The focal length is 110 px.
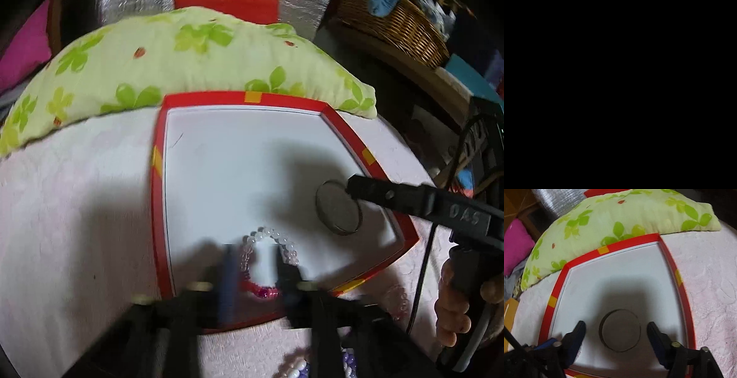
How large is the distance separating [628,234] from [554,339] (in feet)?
0.936

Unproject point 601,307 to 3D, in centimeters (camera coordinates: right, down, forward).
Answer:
(-3.3, 4.2, 18.4)

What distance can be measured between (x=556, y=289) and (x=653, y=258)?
0.240 metres

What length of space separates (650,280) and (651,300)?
37 mm

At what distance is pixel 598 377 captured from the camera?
0.371 feet

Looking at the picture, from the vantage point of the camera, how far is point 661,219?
0.226m

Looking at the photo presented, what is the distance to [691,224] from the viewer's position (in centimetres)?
21.3

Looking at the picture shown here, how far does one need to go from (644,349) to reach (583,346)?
0.322 feet

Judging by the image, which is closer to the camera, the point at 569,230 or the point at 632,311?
the point at 632,311

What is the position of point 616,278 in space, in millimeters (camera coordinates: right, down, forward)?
(-8, -9, 211)

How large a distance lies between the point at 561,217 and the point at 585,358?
0.564 metres

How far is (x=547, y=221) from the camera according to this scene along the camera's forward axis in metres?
0.697

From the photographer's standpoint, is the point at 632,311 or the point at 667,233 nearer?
the point at 632,311

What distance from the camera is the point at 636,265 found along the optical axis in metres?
0.215

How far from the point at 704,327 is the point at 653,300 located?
92mm

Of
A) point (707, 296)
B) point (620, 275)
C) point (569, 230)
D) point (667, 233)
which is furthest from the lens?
point (569, 230)

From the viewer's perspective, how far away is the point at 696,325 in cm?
12.0

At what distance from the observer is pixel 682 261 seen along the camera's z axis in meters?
0.192

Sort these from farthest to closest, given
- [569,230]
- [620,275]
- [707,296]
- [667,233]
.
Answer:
[569,230] > [667,233] > [620,275] > [707,296]

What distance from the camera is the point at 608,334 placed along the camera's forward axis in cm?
14.9

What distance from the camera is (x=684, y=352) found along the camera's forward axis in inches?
2.53

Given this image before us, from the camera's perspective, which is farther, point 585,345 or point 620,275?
point 620,275

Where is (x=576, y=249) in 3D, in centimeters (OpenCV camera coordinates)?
(-12.6, -10.2, 29.0)
